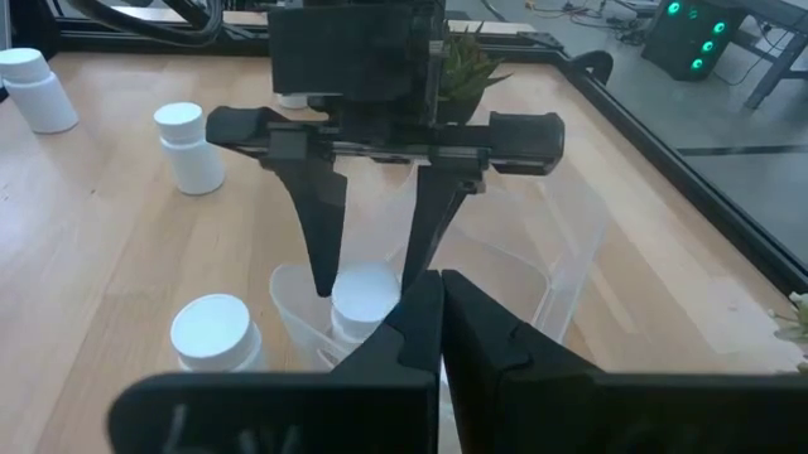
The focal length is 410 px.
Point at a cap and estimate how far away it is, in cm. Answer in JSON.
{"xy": [23, 64], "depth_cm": 36.5}
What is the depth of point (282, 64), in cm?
15.9
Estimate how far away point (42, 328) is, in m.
0.258
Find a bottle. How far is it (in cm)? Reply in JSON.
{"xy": [197, 168], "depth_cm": 34.6}
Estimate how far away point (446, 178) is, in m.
0.200
